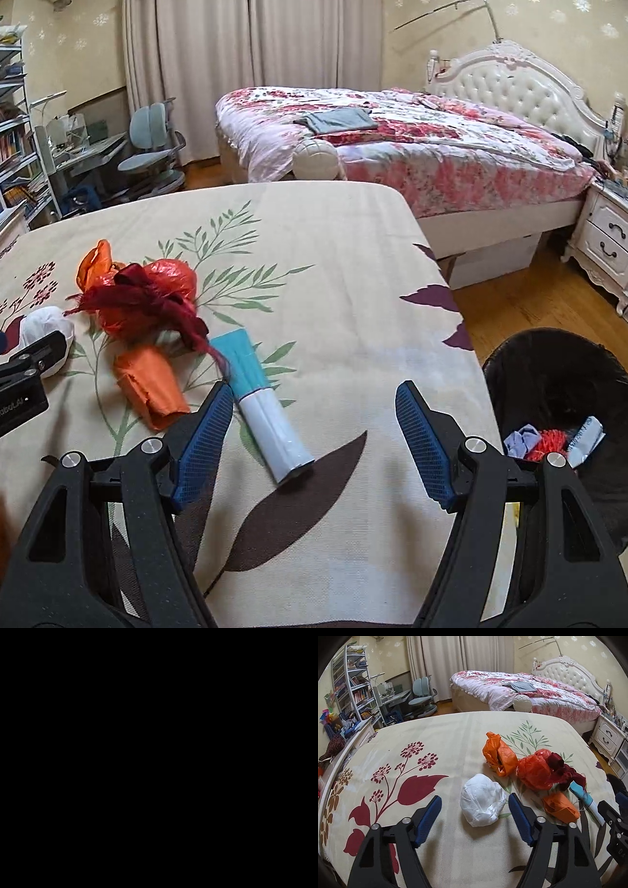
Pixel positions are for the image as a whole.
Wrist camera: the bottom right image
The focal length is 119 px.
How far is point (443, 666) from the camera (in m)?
1.820
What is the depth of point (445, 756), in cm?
20.3
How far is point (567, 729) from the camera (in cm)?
26.0
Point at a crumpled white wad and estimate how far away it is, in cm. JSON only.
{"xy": [482, 799], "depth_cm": 10.8}
